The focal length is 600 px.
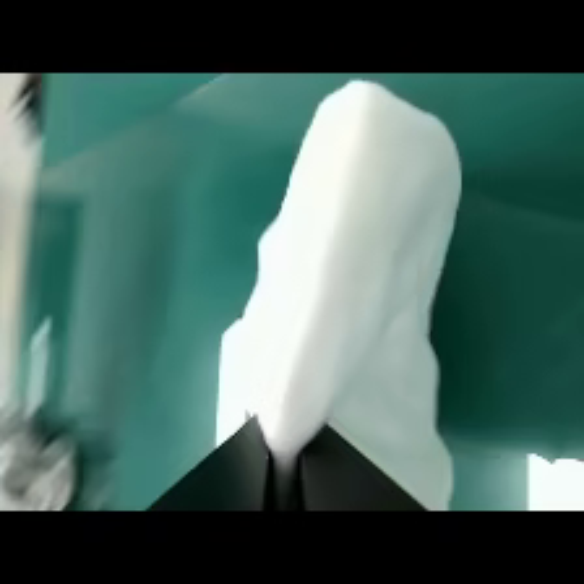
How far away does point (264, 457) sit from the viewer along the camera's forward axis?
137 millimetres

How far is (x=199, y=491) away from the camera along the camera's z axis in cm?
11.5
